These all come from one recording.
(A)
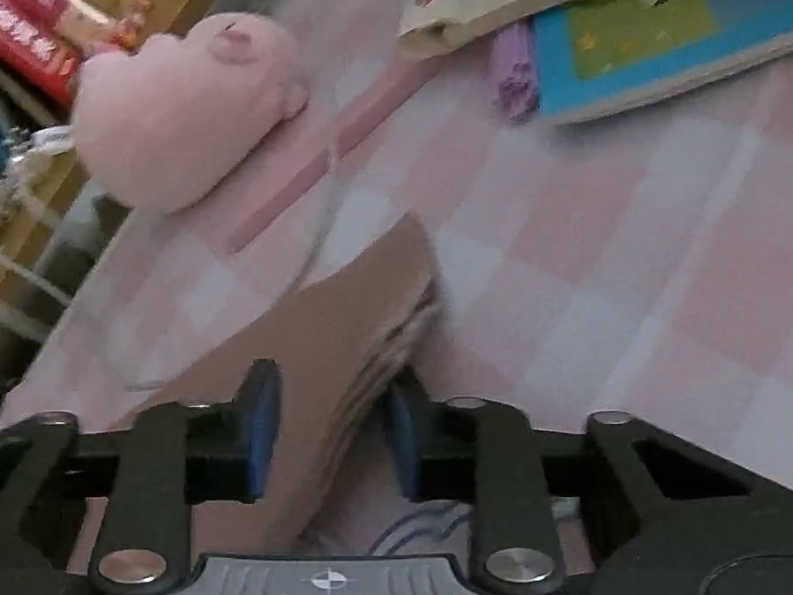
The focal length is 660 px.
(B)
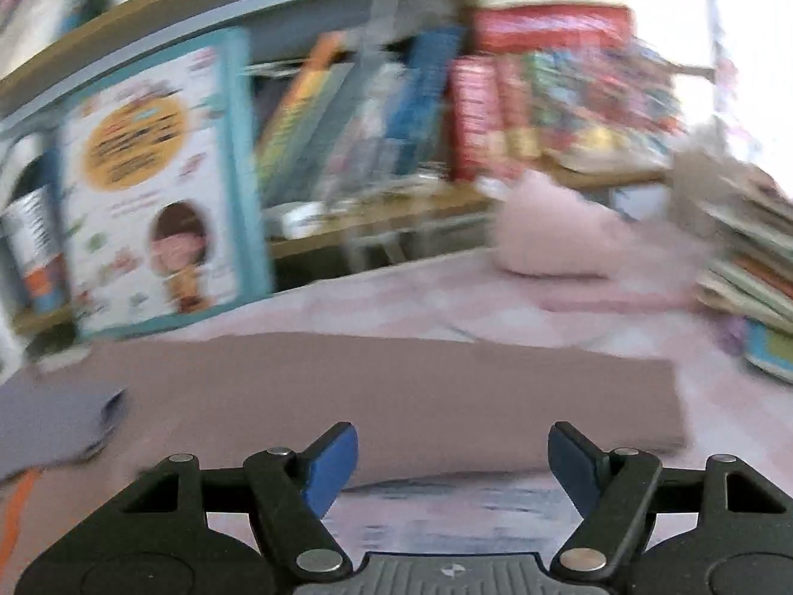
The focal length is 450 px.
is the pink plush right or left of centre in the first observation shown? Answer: Left
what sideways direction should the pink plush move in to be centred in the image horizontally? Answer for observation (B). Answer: Left
